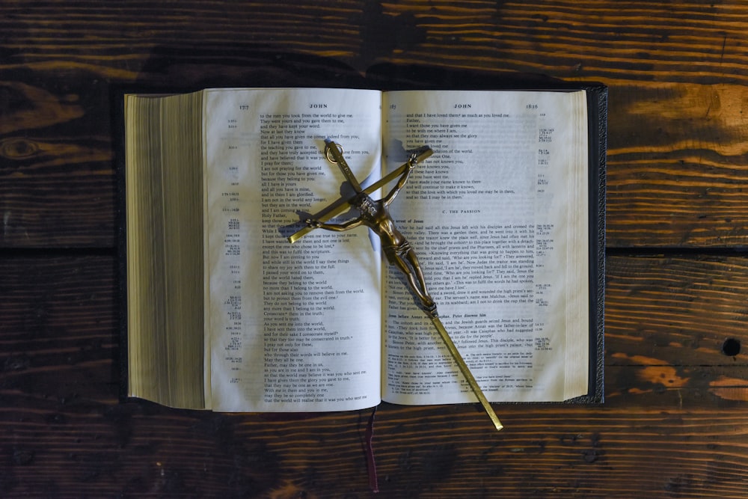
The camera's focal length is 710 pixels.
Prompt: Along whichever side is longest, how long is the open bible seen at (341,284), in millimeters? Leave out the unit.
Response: 312

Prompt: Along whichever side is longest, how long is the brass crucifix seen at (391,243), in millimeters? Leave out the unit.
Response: 214

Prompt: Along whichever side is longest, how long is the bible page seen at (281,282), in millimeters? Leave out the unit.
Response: 210

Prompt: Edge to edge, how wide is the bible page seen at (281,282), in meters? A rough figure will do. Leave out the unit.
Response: 0.11

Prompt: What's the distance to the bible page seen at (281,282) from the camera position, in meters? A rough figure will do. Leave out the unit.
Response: 0.46

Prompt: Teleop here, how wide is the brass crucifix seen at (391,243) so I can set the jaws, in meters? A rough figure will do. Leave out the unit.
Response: 0.11

